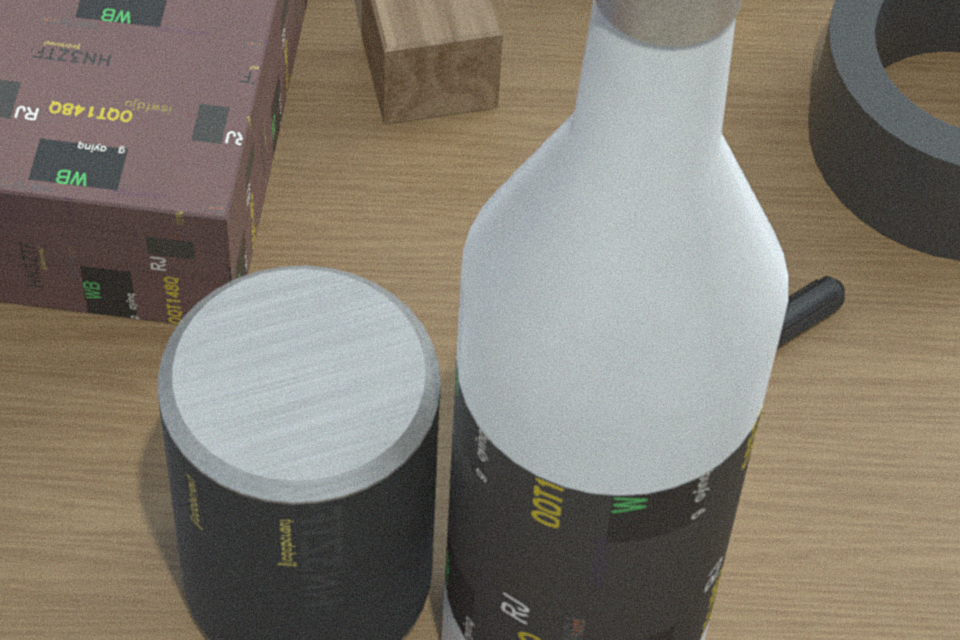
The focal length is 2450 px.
Please report the distance between the lens and the can at (302, 457). (in cm)
62.6 centimetres

Estimate the real-world distance between the can at (302, 457) and the block at (432, 56). (in cm)
21.8 centimetres

Estimate the camera's range to the surface at (690, 145). (in cm)
50.7 centimetres

Range to the surface at (170, 411), in cm?
63.4 centimetres

